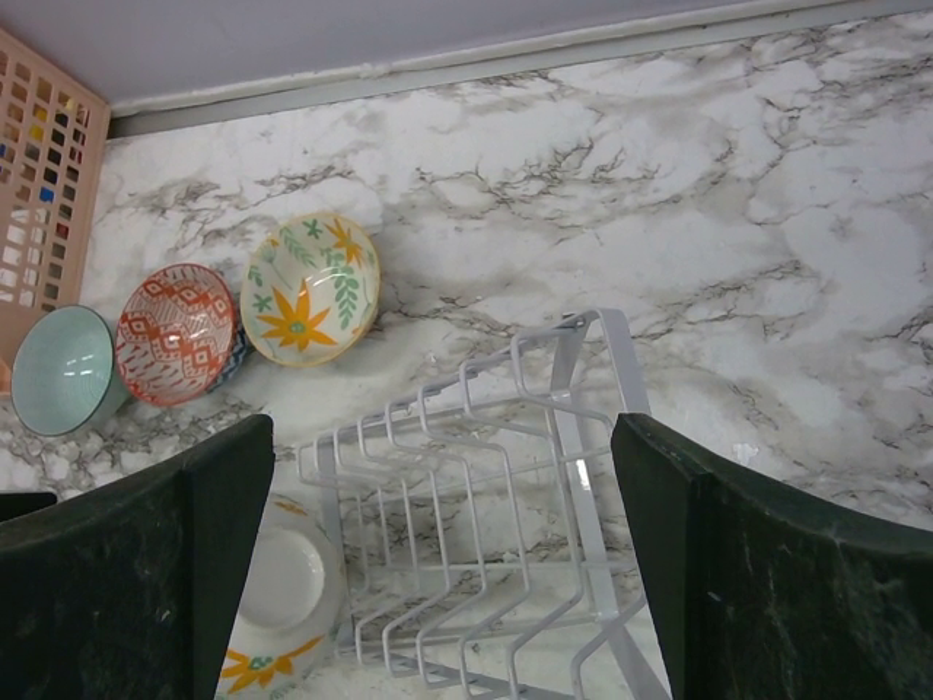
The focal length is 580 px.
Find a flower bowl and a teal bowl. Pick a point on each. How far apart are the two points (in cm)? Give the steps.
Flower bowl: pixel (309, 298), depth ~ 48.5 cm
Teal bowl: pixel (69, 387), depth ~ 51.8 cm
Difference across the image ~ 24.3 cm
Depth difference = 51.8 - 48.5 = 3.3 cm
Distance = sqrt(difference across the image**2 + depth difference**2) = sqrt(24.3**2 + 3.3**2) = 24.5 cm
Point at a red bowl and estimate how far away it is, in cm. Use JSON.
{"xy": [177, 327], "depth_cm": 50.7}
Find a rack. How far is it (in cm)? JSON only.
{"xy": [471, 502], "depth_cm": 42.0}
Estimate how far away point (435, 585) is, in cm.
42.2
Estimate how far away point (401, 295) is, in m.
0.474
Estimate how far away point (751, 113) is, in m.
0.425
